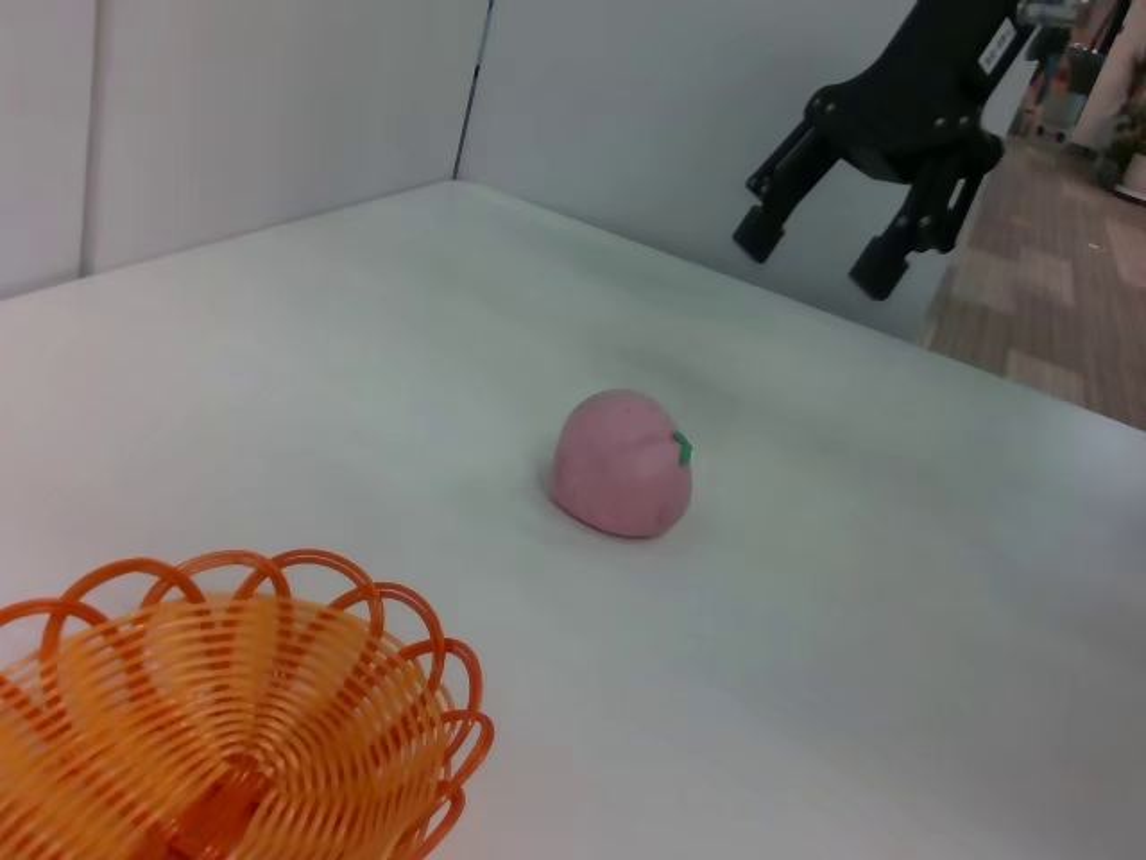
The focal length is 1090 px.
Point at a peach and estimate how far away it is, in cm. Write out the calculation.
Position in the image: (622, 466)
Edge pixels: (603, 533), (648, 399)
Span in pixels = sqrt((648 - 603)^2 + (533 - 399)^2) = 141 px
Actual span: about 5.8 cm
Depth = focal length * actual span / span in pixels = 1090 * 5.8 / 141 = 44.8 cm
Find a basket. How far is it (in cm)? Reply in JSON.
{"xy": [235, 719], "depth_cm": 29.6}
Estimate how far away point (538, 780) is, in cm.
32.2
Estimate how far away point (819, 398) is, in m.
0.64
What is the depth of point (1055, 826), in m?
0.36
